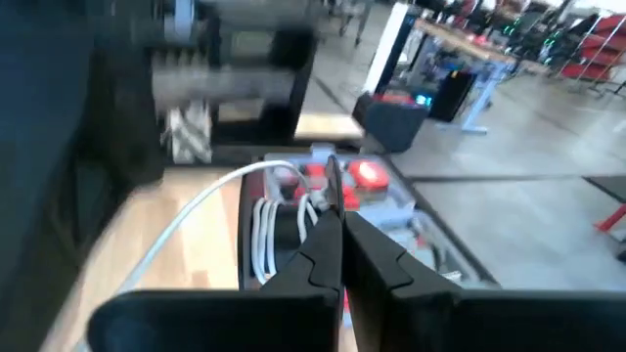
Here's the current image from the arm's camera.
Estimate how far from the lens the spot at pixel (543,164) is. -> about 118in
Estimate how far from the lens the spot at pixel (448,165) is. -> about 99in
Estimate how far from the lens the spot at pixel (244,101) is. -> about 5in
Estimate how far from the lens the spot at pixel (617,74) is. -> about 190in
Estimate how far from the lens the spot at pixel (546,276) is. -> about 68in
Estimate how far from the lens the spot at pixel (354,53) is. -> about 180in
